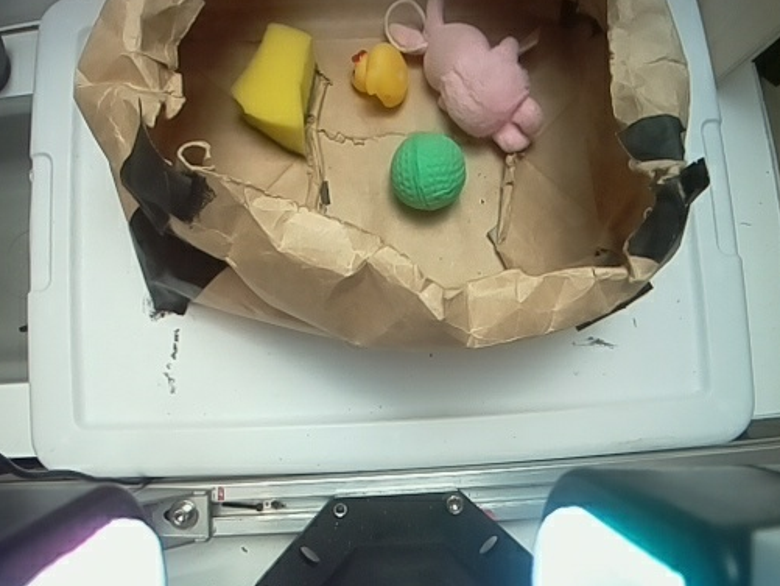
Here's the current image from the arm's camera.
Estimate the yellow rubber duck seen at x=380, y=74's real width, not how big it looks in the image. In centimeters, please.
Around 3.0 cm
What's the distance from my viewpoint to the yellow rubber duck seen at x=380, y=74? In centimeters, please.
Around 27.5 cm
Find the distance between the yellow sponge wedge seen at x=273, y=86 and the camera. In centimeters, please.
Around 26.6 cm
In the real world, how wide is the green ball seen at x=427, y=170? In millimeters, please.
Around 39 mm
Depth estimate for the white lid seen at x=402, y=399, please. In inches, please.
Around 10.8 in
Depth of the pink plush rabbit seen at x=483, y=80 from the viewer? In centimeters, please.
Around 25.8 cm
